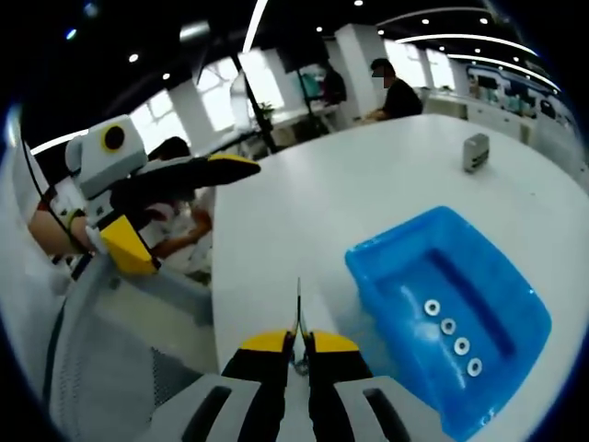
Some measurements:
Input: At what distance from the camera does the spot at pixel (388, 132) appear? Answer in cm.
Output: 55.7 cm
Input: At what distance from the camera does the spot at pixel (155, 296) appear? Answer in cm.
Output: 17.6 cm
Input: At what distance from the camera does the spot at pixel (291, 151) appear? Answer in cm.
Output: 63.2 cm
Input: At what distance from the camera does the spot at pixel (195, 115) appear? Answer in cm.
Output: 295.9 cm
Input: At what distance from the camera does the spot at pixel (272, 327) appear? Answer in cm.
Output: 17.7 cm
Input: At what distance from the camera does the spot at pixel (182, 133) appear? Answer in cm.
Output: 306.2 cm
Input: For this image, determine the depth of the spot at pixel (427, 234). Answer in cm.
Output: 16.4 cm
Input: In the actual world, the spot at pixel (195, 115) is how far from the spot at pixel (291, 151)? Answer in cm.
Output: 371.1 cm
